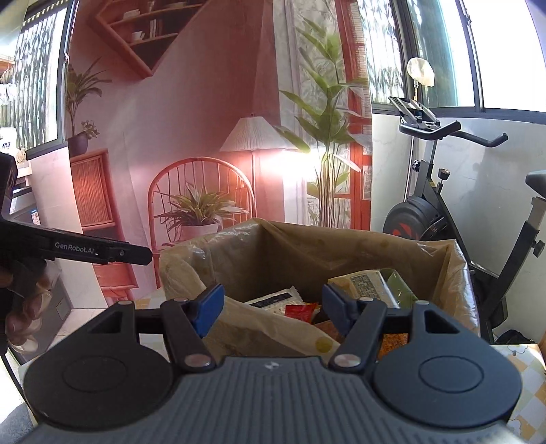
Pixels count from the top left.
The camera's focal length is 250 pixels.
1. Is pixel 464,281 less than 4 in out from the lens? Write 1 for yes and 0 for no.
0
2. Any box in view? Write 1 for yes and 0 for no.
1
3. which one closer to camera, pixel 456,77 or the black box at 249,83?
Not in the image
